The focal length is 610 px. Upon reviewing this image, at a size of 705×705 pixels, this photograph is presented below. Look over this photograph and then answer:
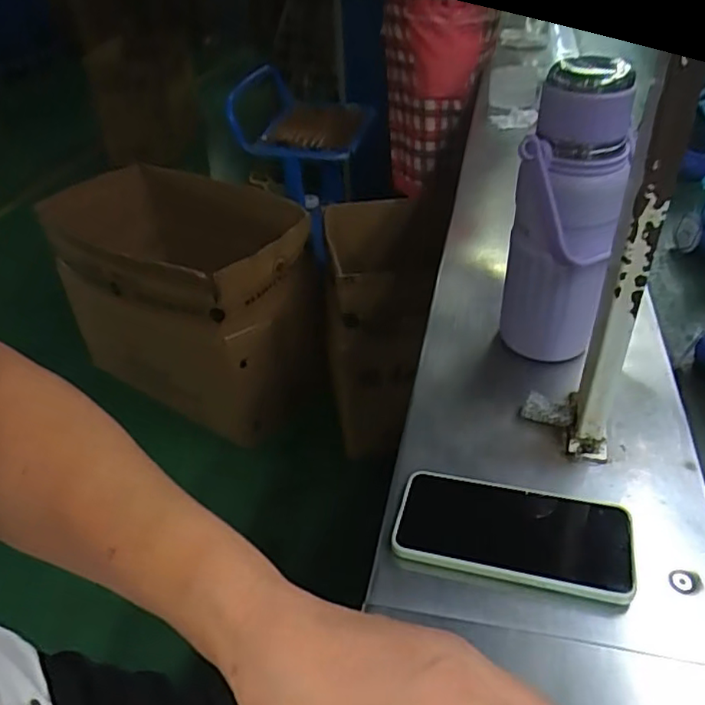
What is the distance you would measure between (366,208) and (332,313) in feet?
1.061

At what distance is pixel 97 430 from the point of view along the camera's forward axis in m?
0.278

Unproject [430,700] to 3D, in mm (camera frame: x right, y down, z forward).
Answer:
(25, 111, 195)

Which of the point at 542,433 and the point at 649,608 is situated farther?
the point at 542,433

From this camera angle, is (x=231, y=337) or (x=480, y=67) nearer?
(x=231, y=337)

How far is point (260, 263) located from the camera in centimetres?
124.1

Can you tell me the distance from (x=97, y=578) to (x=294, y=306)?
106.6cm

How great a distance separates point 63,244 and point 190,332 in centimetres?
32.9

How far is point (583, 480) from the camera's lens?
1.559 feet

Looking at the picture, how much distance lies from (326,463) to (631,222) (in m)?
1.104

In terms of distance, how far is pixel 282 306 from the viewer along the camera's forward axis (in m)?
1.305

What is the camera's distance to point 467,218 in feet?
2.759

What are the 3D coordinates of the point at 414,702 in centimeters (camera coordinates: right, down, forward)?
(2.0, 11.2, 19.5)

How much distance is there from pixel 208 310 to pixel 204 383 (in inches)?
9.27

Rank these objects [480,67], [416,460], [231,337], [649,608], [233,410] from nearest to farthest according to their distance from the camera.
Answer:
1. [649,608]
2. [416,460]
3. [231,337]
4. [233,410]
5. [480,67]

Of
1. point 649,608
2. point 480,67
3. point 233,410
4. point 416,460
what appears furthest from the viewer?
point 480,67

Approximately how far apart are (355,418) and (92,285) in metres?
0.680

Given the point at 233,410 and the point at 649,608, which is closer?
the point at 649,608

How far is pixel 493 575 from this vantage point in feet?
1.361

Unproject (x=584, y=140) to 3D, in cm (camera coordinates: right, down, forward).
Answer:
(18.3, -16.8, 48.2)

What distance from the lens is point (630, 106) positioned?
1.526 feet

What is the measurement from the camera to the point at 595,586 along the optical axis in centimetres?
39.5

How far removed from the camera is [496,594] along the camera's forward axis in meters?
0.419
